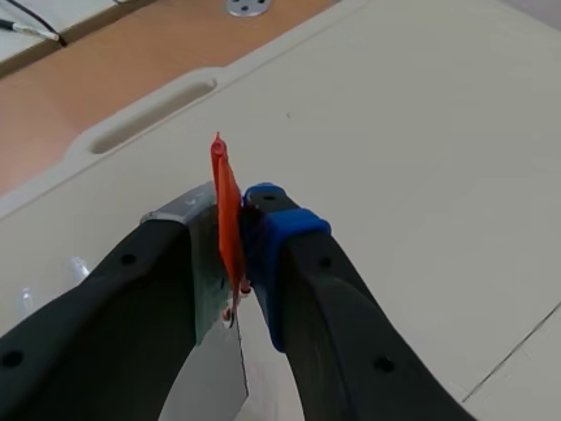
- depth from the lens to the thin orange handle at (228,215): 11.1 centimetres
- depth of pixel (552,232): 28.1 centimetres
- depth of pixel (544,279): 26.6 centimetres
